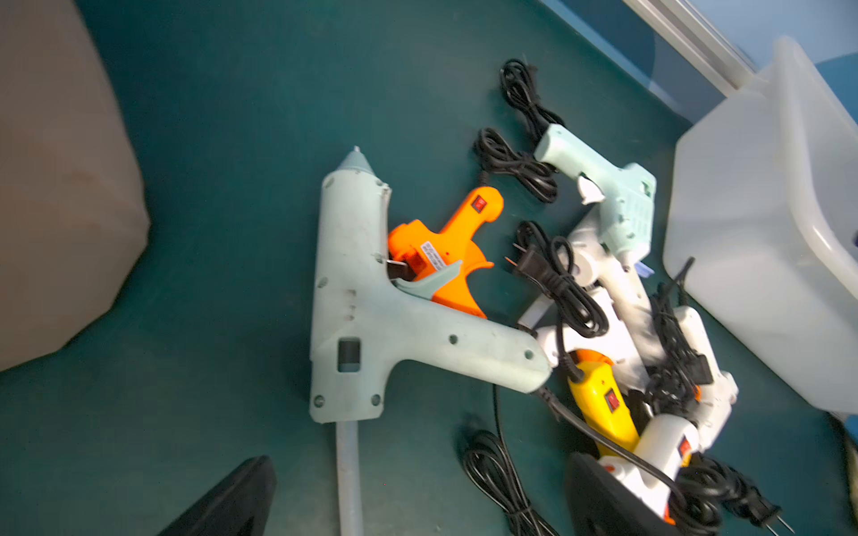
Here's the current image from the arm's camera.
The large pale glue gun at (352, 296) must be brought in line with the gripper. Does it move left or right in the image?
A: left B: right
B: right
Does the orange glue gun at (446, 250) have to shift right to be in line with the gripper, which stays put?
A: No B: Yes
A: No
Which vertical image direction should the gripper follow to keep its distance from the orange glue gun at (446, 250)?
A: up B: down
B: down
